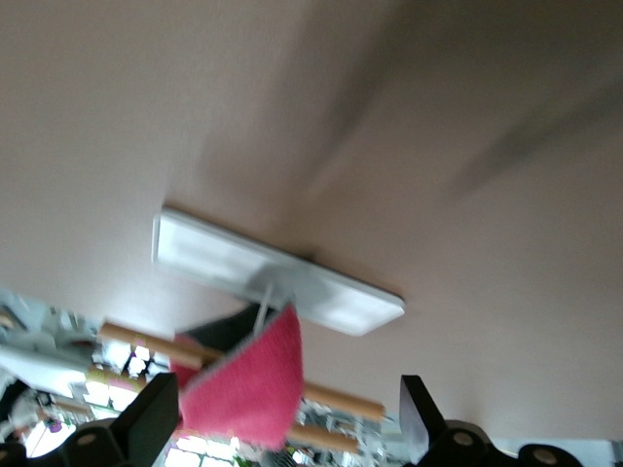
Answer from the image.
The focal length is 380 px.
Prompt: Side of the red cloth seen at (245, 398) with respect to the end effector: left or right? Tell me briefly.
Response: My answer: left.

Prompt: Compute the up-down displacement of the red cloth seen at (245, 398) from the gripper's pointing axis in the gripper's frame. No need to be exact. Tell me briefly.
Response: A correction of 7 centimeters down.

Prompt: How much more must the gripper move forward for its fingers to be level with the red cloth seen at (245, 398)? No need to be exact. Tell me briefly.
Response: Approximately 11 centimeters.

